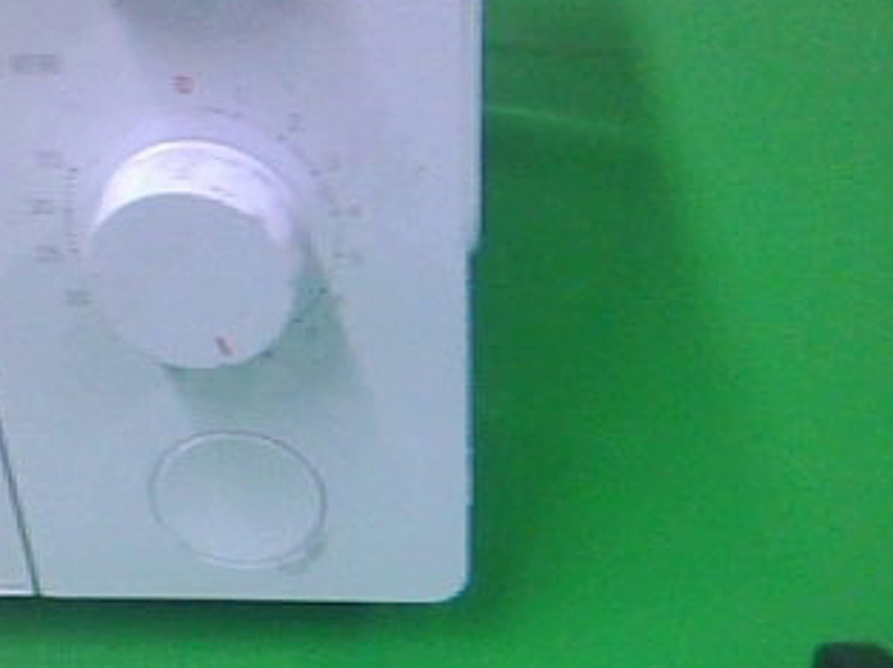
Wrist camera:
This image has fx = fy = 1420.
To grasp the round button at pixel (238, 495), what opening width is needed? roughly 3.5 centimeters
